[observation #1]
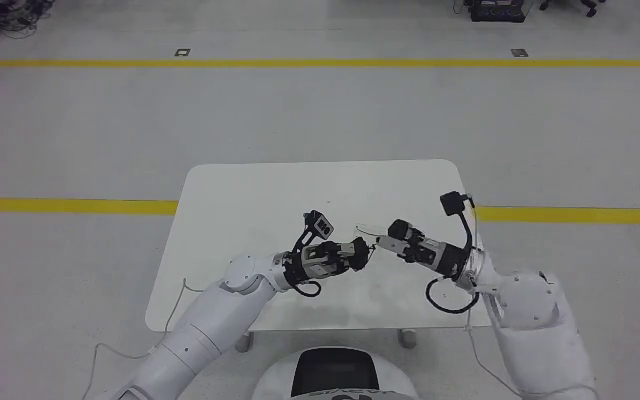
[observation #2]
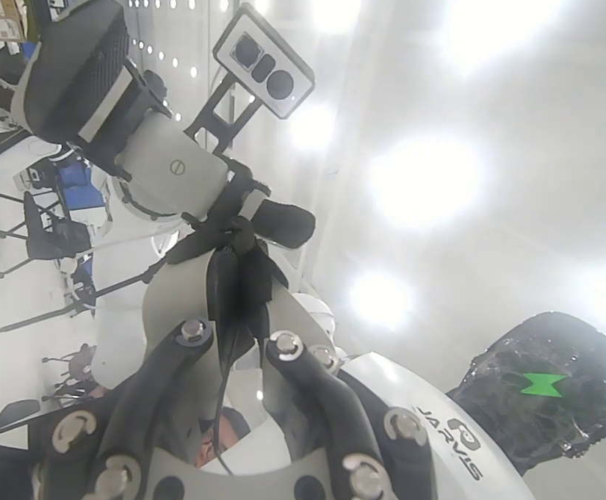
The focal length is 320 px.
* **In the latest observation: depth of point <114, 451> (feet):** 0.2
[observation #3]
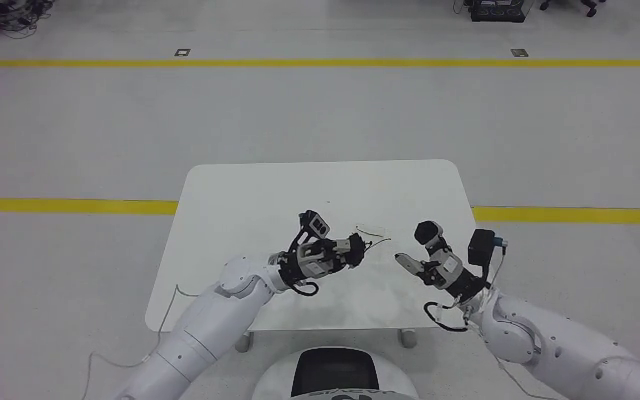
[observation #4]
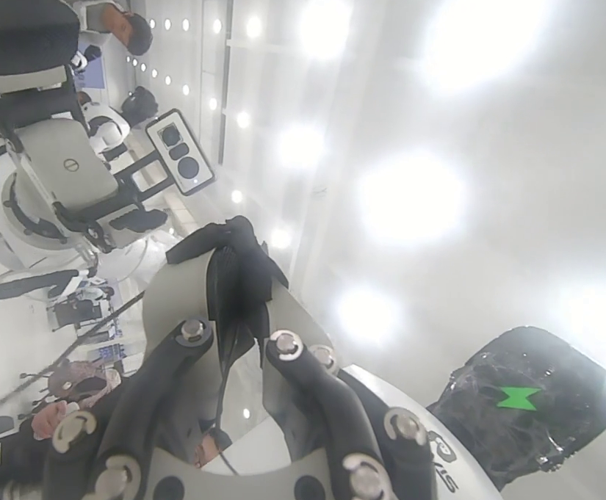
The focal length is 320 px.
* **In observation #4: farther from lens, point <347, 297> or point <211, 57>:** point <211, 57>
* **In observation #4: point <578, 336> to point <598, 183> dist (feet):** 3.5
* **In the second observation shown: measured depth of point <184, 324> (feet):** 0.3
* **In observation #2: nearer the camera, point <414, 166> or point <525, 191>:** point <525, 191>
